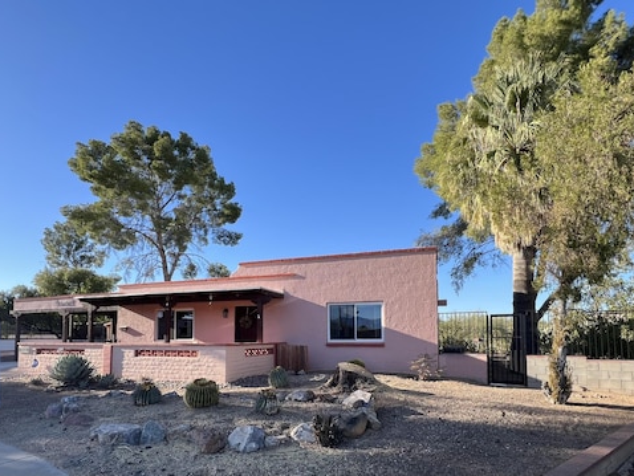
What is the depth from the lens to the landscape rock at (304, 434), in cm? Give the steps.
Edge pixels: (289, 434), (315, 434)
Real size parallel to the image plane ~ 37.6 cm
Size in pixels = 315 - 289 = 26 px
Focal length ~ 510 px
Depth = focal length * real size / size in pixels = 510 * 37.6 / 26 = 737.5 cm
